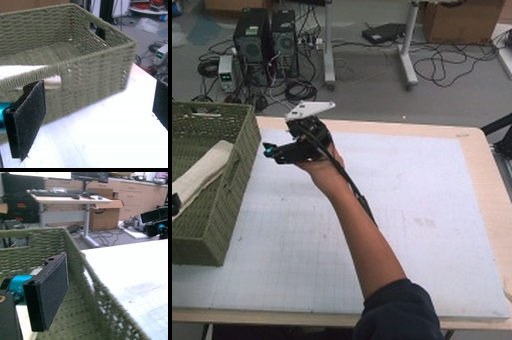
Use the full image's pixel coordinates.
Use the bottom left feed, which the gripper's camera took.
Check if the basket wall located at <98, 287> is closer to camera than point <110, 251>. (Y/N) Y.
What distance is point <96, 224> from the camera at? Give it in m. 2.608 meters.
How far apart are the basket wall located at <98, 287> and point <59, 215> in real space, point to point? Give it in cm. 186.7 centimeters.
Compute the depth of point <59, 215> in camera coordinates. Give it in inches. 78.2 inches.
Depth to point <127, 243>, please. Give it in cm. 229.9 centimeters.
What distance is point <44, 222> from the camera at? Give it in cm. 192.6 centimeters.
